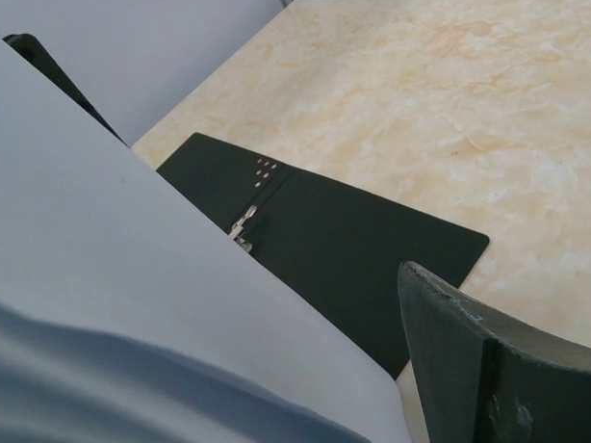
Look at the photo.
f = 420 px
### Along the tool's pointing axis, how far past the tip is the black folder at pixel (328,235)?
15.7 cm.

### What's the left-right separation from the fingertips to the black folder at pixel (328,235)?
2.7 cm right.

